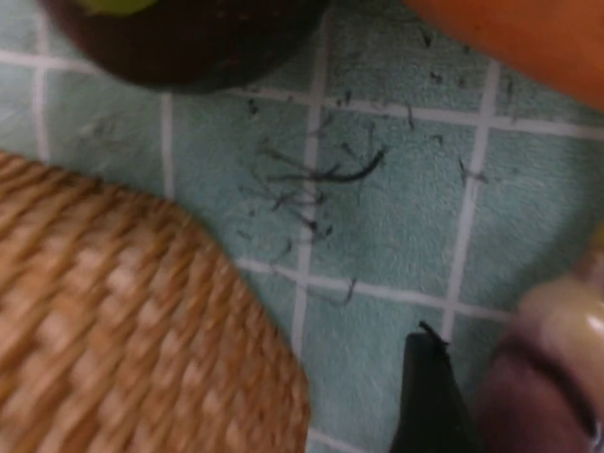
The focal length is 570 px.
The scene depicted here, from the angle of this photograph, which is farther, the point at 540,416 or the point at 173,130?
the point at 173,130

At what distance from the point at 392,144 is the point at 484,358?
0.199 feet

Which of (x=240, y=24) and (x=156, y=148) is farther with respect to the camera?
(x=156, y=148)

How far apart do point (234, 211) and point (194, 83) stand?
0.048 m

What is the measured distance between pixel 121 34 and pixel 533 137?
0.093 m

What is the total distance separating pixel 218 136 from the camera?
15.8 centimetres

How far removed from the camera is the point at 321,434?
166 millimetres

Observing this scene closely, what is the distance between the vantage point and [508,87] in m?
0.133

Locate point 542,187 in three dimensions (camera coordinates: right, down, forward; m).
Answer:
(0.057, -0.009, 0.134)

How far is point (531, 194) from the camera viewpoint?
0.135 metres

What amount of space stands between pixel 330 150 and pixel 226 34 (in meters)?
0.049

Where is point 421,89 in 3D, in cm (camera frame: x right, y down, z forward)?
(2.9, -3.4, 13.9)

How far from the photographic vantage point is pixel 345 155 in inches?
5.83

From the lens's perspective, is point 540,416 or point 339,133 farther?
point 339,133

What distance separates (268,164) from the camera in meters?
0.155

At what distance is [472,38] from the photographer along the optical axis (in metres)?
0.094

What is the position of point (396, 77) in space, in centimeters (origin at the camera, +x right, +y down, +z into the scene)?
(2.3, -3.7, 14.1)

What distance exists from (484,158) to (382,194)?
0.088ft

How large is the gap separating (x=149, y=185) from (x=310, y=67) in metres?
0.059

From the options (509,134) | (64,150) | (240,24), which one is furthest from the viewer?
(64,150)

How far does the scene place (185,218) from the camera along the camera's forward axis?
160 mm

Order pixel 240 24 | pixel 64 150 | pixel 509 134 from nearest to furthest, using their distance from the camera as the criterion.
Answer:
1. pixel 240 24
2. pixel 509 134
3. pixel 64 150

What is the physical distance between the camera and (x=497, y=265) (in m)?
0.141
